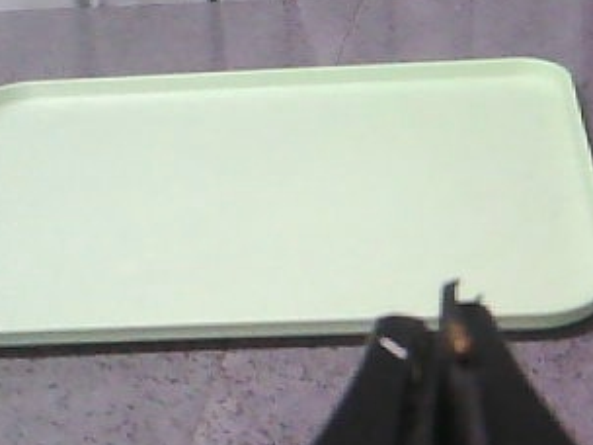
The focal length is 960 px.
### Give the depth of the point at (162, 229) relative to the camera. Answer in a sentence.
The depth of the point at (162, 229) is 47.7 cm.

### Which would the camera see as farther away: the point at (367, 410) or the point at (473, 41)? Answer in a sentence.
Of the point at (367, 410) and the point at (473, 41), the one farther from the camera is the point at (473, 41).

### Compute the depth of the point at (51, 244) in camera coordinates. Answer in a sentence.
The estimated depth of the point at (51, 244) from the camera is 48.3 cm.

### Camera-to-point at (391, 336) range? Answer in a sentence.
The point at (391, 336) lies at roughly 10.7 cm from the camera.

### Find the distance between the point at (473, 41) and the point at (391, 336). Answer in a sentence.
Taking depth into account, the point at (473, 41) and the point at (391, 336) are 58.8 cm apart.

### What's the distance from my viewpoint to the point at (543, 110)? Answer in a sentence.
The point at (543, 110) appears at a camera distance of 54.3 cm.

### What is the depth value of the point at (371, 170)? Answer in a sentence.
The estimated depth of the point at (371, 170) from the camera is 50.2 cm.

